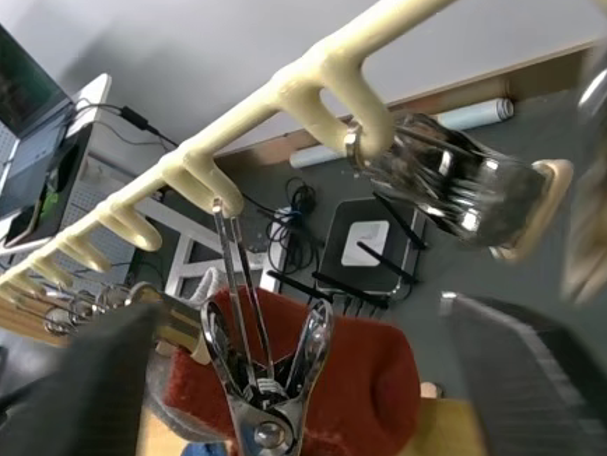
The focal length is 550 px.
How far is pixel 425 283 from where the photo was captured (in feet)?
3.576

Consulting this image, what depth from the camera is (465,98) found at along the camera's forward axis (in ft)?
3.867

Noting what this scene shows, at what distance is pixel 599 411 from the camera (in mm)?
69

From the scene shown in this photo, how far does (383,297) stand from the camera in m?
1.093

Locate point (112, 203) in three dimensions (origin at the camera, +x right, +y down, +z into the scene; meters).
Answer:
(-0.063, -0.008, 0.176)

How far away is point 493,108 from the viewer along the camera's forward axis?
1.127 meters

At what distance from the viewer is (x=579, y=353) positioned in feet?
0.257

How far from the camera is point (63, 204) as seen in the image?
1004 millimetres

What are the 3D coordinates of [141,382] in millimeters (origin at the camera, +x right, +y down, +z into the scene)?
(-28, 27, 93)

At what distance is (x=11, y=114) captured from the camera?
1357 millimetres

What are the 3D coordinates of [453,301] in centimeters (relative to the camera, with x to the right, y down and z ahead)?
(2.9, 1.4, 10.7)

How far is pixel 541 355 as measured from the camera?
7.7cm
